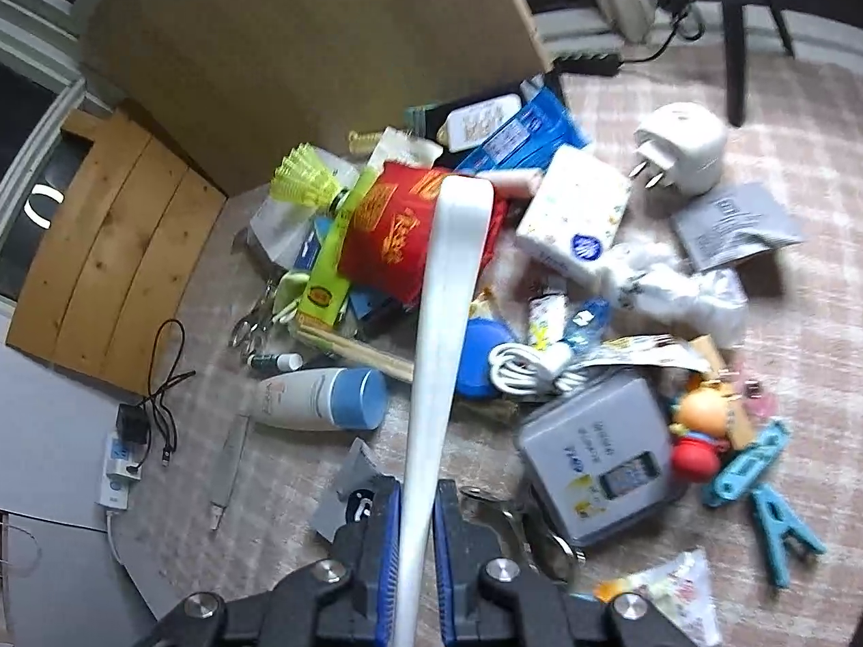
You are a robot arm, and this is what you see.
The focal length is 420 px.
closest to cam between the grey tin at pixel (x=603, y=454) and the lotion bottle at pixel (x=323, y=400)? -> The grey tin.
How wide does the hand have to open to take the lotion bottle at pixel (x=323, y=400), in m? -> That'd be about 0.047 m.
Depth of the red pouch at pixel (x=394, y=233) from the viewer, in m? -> It's roughly 0.264 m from the lens.
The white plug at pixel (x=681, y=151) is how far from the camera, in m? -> Estimated at 0.177 m.
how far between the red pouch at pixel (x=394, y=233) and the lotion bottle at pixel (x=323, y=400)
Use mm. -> That's roughly 125 mm.
